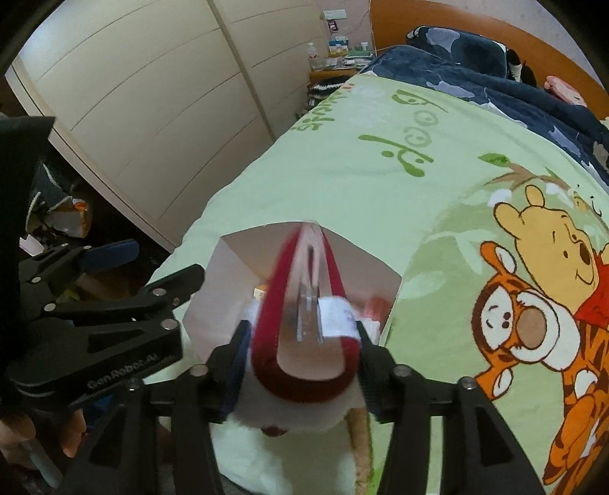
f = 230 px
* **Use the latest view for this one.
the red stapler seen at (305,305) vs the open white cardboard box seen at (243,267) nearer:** The red stapler.
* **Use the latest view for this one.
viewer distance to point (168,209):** 94.8 centimetres.
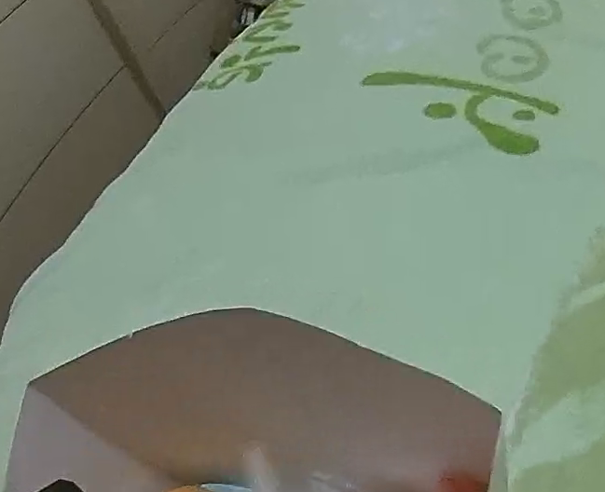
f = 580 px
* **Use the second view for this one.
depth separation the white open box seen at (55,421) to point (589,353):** 10.1 centimetres.
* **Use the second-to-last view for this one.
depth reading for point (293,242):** 12.6 centimetres.
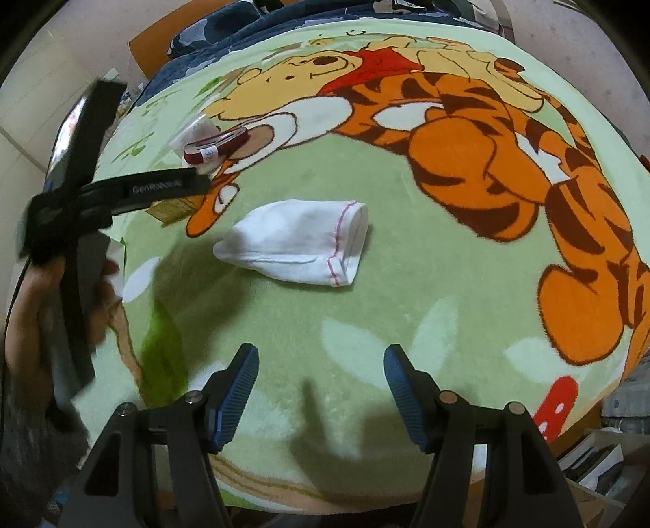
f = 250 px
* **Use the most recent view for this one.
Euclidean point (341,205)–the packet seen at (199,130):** 30.2 centimetres.
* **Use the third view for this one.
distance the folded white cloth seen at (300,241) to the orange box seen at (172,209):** 21.5 centimetres.
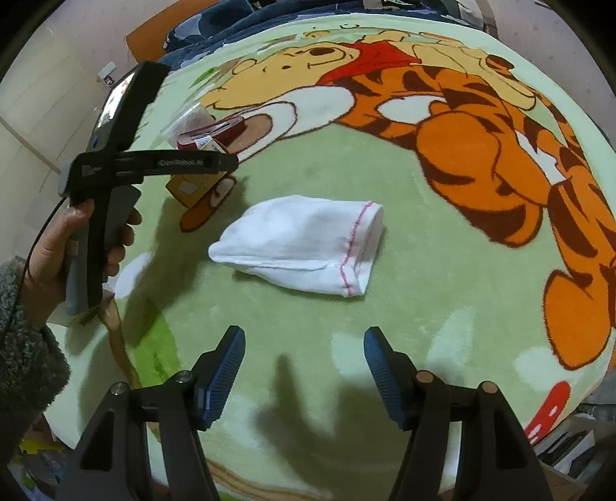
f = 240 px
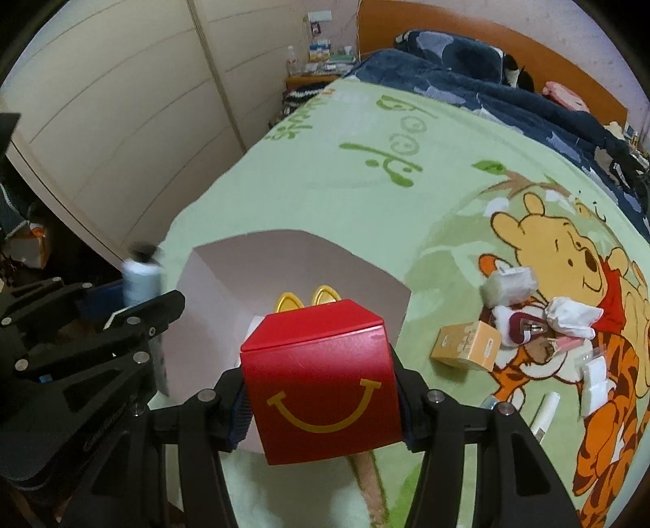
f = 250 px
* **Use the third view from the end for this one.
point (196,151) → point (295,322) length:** 28.0 centimetres.
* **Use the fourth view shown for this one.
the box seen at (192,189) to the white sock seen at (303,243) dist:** 16.8 centimetres.
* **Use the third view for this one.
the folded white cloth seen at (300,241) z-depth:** 19.5 centimetres.
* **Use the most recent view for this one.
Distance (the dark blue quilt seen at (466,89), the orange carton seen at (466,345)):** 113.8 centimetres.
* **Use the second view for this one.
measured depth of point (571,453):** 28.7 centimetres.
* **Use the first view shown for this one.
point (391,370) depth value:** 7.9 centimetres.
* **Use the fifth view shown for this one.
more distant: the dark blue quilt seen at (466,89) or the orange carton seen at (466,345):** The dark blue quilt.
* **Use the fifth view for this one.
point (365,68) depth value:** 81.2 centimetres.
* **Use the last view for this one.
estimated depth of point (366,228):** 39.5 centimetres.
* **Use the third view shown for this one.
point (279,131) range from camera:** 30.8 centimetres.
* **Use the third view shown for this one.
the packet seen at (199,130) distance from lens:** 31.0 centimetres.
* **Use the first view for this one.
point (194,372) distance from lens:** 7.5 centimetres.
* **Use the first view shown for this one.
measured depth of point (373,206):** 40.8 centimetres.
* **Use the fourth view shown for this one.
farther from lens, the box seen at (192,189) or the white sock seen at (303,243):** The box.
